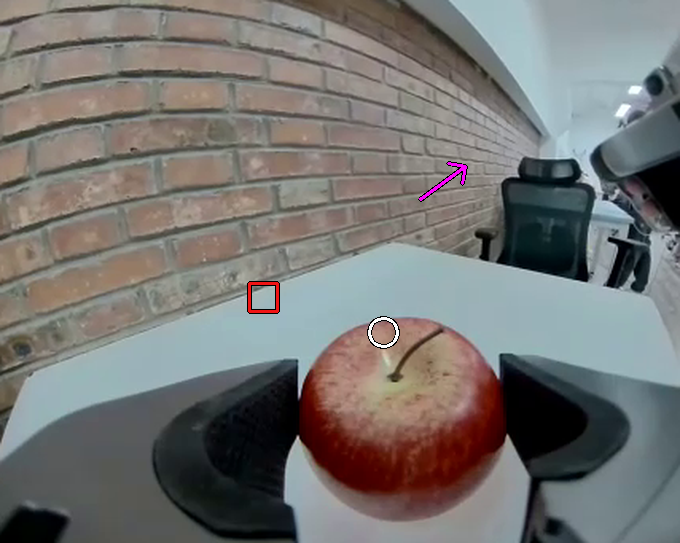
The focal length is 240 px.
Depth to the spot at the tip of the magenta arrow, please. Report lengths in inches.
32.1 in
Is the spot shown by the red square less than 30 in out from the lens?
yes
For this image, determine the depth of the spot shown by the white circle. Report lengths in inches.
3.8 in
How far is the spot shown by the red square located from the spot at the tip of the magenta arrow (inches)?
34.3 in
